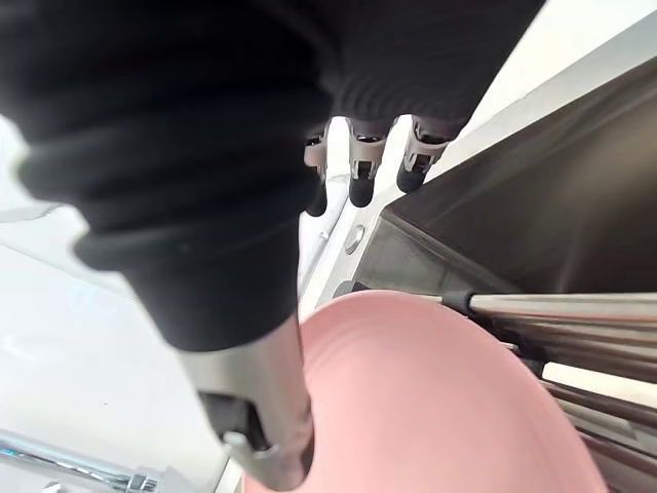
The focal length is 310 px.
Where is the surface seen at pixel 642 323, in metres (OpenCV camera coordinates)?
(0.093, 0.019, 0.088)

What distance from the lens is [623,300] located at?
3.63 inches

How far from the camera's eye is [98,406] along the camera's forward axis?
0.338 m

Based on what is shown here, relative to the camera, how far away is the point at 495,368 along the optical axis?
118 mm

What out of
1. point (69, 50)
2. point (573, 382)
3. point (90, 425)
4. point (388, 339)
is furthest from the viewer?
point (90, 425)

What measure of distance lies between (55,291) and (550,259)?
46.0 centimetres

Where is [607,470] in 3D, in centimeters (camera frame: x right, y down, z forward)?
(8.1, 6.0, 8.5)

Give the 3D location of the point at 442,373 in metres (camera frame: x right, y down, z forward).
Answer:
(0.055, 0.052, 0.140)

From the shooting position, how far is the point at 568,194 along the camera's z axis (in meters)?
0.129

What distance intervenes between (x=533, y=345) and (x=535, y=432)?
0.037m

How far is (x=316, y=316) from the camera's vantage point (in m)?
0.175

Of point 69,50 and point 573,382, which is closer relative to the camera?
point 69,50

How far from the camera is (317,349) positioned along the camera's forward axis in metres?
0.181

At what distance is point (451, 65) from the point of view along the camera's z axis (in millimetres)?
65

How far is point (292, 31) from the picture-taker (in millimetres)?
46

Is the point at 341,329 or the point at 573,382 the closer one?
the point at 573,382

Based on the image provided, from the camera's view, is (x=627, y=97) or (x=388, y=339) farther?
(x=388, y=339)

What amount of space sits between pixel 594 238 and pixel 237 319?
0.547 ft

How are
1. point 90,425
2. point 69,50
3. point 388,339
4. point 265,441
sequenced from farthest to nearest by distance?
point 90,425 > point 388,339 > point 265,441 > point 69,50

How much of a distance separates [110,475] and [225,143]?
1.287 ft

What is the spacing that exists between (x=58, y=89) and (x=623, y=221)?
0.182 metres

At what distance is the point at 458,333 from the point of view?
131 millimetres

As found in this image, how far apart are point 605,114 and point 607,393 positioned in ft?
0.291
